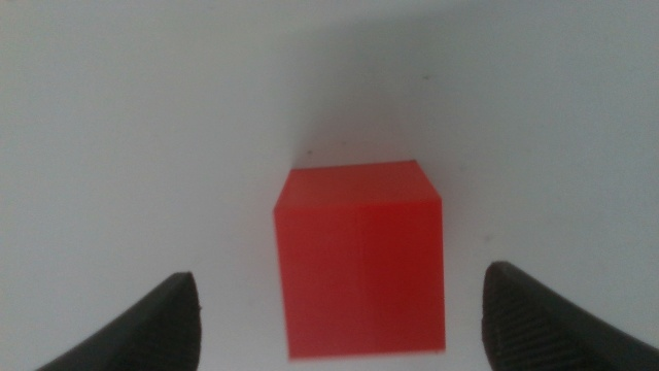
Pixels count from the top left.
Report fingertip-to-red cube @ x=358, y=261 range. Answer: Looks like 0.8 in.
